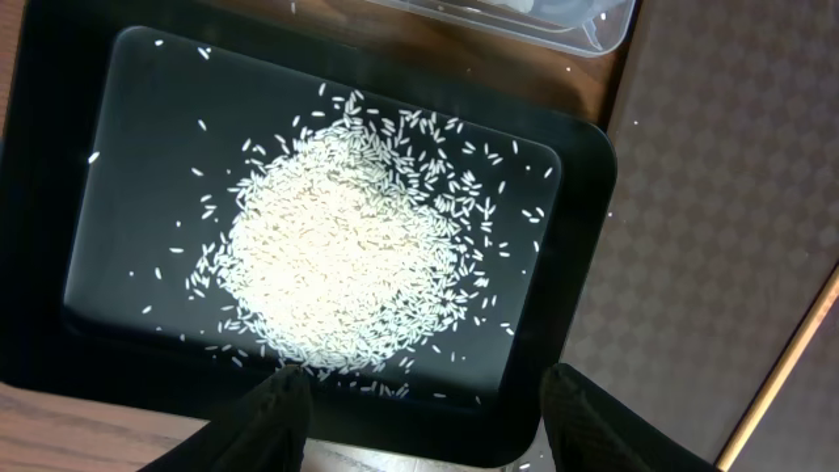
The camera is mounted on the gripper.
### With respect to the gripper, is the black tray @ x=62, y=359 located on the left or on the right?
The answer is left.

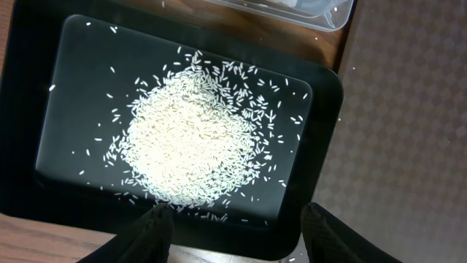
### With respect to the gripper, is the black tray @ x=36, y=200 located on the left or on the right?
The answer is left.

